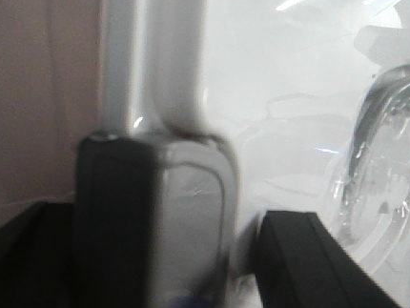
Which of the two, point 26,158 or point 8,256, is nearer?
point 8,256

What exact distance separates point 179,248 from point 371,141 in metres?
0.103

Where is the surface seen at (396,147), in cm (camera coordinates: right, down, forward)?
(7.4, -0.3, 19.3)

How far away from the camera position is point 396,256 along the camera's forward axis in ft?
0.787

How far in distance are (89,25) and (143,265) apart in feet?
0.156

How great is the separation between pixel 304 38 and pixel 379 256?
13.4cm

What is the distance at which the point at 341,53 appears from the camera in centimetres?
13.6

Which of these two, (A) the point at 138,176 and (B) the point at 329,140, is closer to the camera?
(A) the point at 138,176

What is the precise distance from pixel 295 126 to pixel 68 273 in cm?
7.0

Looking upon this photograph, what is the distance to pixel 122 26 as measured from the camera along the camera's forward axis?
0.088 m

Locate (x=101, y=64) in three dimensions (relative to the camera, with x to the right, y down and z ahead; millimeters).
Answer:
(-20, -18, 90)

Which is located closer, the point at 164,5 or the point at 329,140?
the point at 164,5

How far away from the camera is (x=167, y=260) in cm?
9.0

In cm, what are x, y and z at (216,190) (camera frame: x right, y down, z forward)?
(0.2, 0.7, 9.7)

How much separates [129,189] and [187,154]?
0.042 feet

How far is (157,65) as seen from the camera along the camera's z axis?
0.307 feet

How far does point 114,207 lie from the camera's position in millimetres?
86

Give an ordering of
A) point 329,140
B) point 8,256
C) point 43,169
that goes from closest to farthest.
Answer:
point 8,256 < point 43,169 < point 329,140

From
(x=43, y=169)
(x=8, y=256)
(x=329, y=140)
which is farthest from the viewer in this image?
(x=329, y=140)

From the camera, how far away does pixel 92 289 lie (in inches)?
3.64

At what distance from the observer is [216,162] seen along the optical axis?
9.7 cm

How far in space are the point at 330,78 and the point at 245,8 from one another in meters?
0.045

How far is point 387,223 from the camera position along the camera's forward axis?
0.700 feet
